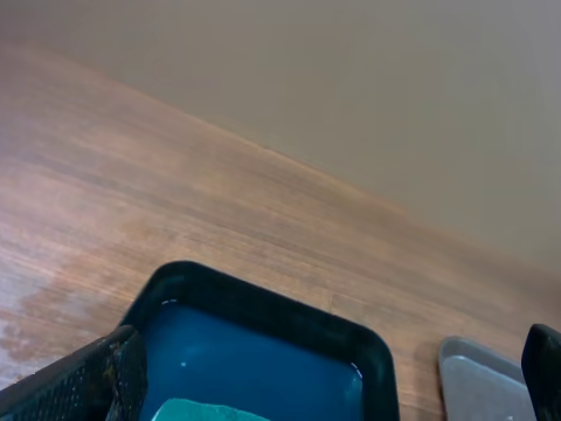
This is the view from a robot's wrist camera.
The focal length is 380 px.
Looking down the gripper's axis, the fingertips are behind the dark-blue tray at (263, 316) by 6.2 inches.
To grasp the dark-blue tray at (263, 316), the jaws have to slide left.
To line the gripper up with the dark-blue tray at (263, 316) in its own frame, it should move 2.2 inches left and 5.1 inches down.
